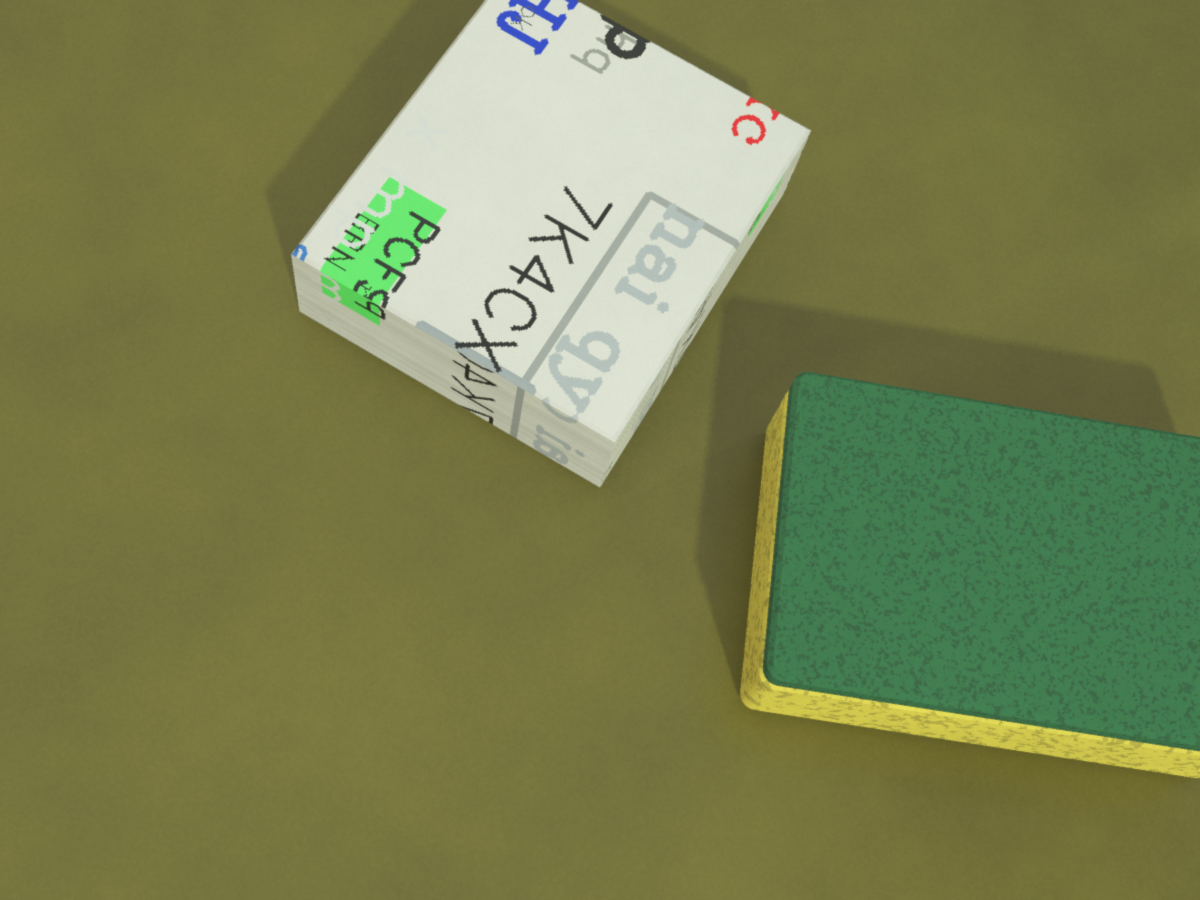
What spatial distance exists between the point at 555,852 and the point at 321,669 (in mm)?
57

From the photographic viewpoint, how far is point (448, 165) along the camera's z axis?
12.72 inches

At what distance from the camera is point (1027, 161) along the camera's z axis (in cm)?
37.2

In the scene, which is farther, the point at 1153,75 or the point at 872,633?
the point at 1153,75

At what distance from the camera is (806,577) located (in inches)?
11.76

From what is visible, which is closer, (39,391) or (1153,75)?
(39,391)

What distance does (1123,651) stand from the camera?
0.300 meters

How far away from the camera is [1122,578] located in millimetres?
306

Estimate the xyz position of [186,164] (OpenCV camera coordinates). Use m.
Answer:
(-0.090, -0.062, 0.347)

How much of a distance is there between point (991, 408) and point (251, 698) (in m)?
0.155

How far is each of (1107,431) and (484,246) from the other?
12.9cm

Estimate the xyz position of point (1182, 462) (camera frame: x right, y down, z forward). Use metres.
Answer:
(0.115, 0.002, 0.316)

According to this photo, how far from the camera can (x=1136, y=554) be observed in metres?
0.308

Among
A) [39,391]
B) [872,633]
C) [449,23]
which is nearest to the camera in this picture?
[872,633]

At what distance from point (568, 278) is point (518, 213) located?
0.017m

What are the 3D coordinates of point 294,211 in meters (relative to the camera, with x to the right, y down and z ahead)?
(-0.066, -0.052, 0.346)

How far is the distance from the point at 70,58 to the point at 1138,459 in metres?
0.244

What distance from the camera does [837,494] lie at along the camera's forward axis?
1.002ft

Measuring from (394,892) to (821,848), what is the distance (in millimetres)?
82

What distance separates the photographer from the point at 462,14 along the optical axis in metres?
0.369

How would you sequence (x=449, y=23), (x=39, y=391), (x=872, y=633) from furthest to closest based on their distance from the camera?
(x=449, y=23) > (x=39, y=391) > (x=872, y=633)

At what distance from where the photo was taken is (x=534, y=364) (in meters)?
0.309

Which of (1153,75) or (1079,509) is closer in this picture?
(1079,509)
